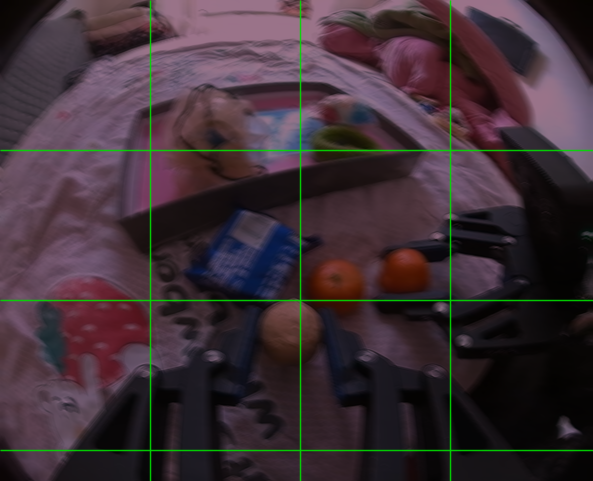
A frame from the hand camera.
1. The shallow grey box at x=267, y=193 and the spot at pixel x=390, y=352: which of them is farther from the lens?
the shallow grey box at x=267, y=193
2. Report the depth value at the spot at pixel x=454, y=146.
31.7 centimeters
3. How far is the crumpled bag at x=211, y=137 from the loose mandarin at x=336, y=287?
15.5 centimeters
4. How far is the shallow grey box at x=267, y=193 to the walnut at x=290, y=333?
10.5 centimeters
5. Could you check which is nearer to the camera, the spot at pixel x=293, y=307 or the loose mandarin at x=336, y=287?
the spot at pixel x=293, y=307
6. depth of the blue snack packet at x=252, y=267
13.1 centimeters
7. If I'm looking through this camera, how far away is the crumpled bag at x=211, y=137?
16.6 centimeters
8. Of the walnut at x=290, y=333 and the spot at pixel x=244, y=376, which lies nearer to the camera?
the spot at pixel x=244, y=376
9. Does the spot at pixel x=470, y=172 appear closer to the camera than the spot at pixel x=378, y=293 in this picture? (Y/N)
N
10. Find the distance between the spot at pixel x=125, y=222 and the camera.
12.0 centimeters
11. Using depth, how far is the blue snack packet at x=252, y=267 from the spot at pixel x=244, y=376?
6.7 centimeters
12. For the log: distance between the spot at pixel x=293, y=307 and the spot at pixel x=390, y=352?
8.1 centimeters
